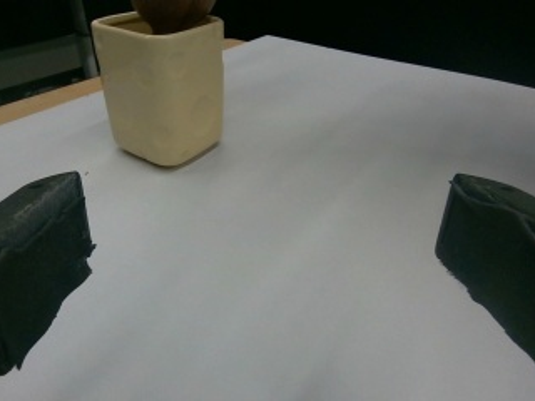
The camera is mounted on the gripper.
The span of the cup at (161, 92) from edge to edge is 9.7 cm.
